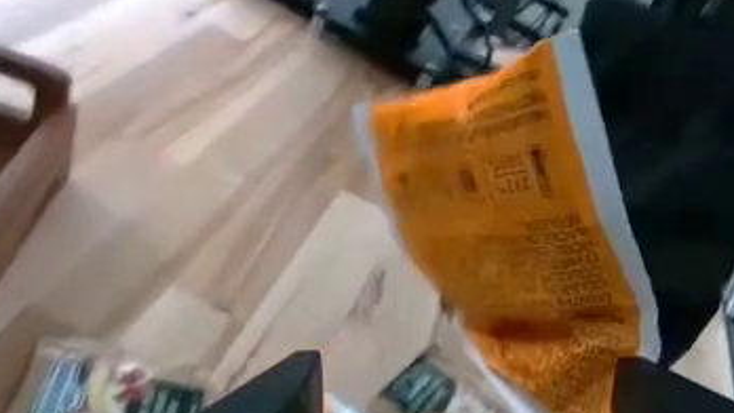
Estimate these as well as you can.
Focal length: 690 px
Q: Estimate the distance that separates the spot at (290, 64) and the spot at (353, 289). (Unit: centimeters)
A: About 24.2 cm apart.
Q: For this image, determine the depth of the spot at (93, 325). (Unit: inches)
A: It's about 12.8 in away.
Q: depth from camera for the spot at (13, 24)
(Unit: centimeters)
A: Roughly 48.0 cm from the viewpoint.
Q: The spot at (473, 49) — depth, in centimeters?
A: That's 66.3 cm.
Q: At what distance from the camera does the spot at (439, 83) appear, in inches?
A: 24.4 in.
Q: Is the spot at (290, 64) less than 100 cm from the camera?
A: yes
